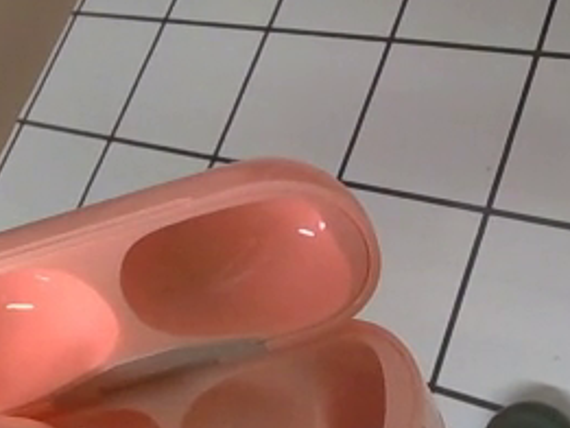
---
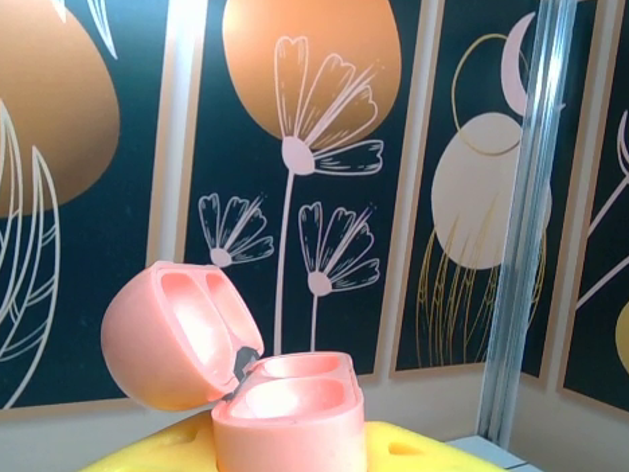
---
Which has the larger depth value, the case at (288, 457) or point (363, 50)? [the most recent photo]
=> Point (363, 50)
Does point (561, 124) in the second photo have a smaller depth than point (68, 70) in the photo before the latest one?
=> No
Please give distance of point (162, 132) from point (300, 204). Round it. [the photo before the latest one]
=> 20 inches
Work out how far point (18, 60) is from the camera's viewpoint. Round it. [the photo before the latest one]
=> 30 inches
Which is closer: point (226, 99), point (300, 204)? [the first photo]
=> Point (300, 204)
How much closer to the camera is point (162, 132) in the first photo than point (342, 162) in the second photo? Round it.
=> 4 inches
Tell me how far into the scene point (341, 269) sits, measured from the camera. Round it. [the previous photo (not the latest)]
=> 4 inches
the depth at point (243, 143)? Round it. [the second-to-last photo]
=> 23 inches
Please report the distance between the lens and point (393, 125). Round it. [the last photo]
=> 30 inches
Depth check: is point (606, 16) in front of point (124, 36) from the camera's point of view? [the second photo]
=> No
